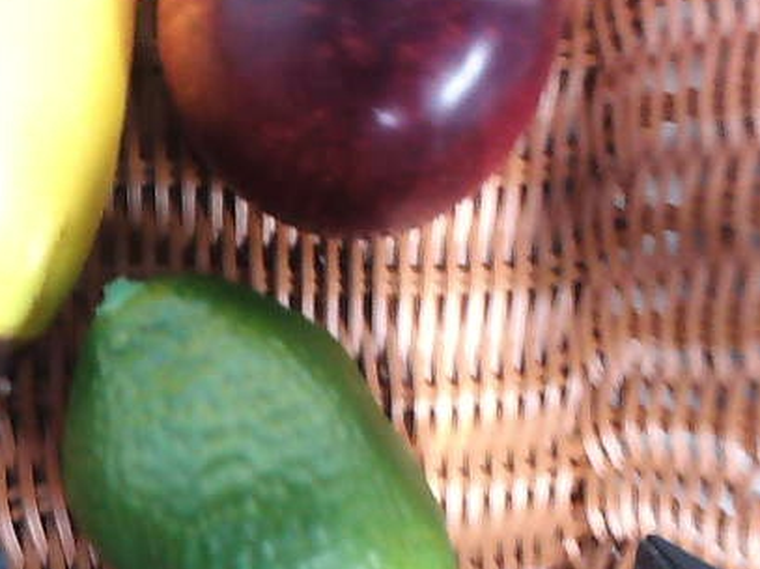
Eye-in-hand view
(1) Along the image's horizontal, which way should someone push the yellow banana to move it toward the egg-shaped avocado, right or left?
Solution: right
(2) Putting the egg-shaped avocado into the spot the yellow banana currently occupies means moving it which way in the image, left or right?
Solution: left
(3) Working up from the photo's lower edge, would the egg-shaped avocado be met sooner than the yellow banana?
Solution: yes
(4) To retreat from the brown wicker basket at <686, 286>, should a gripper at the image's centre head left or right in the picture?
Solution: left
